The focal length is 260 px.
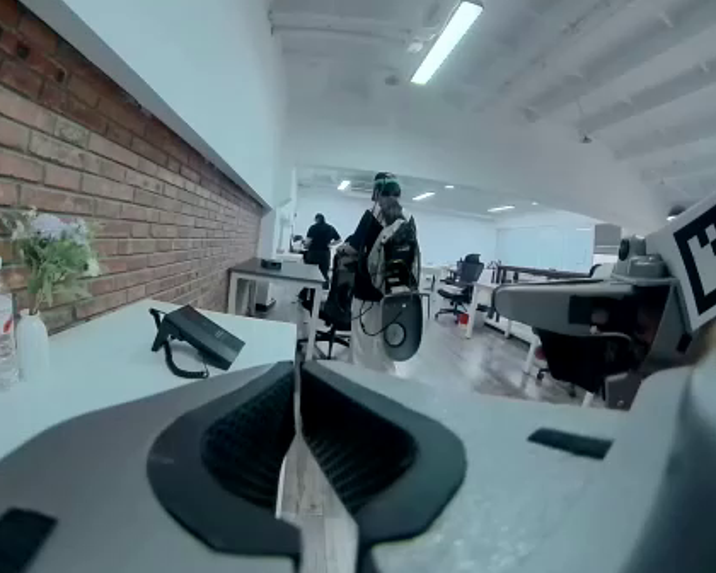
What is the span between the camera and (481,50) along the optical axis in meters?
2.020

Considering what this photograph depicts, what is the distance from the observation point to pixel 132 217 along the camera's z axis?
0.639m

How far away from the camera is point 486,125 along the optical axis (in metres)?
3.335

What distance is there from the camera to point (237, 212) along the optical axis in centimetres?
198.7

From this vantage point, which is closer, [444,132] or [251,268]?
[251,268]

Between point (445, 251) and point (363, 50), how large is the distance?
154.91 inches

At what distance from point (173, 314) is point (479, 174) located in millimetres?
4210

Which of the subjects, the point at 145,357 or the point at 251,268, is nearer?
the point at 145,357

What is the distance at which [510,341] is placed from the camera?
12.750 ft

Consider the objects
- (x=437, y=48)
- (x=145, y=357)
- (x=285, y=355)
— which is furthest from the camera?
(x=437, y=48)

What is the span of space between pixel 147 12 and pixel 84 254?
24.89 inches

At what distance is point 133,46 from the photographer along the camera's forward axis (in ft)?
0.941

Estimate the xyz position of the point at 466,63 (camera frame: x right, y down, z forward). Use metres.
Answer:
(1.387, -2.398, 2.276)

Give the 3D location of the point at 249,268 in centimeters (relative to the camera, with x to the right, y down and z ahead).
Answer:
(-96.2, -14.2, 217.5)

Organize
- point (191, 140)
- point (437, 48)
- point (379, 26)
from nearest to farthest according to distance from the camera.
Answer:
point (191, 140), point (379, 26), point (437, 48)

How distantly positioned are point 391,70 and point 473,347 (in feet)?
11.920

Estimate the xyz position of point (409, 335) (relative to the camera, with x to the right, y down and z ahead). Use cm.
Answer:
(36.5, 34.1, 187.1)

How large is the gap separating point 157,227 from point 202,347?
2.173ft

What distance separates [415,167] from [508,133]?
1681mm

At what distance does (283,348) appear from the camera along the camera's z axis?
0.742 m

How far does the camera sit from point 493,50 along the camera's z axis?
6.529ft

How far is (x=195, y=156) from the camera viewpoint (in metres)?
1.004

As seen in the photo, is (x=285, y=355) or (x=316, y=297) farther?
(x=316, y=297)
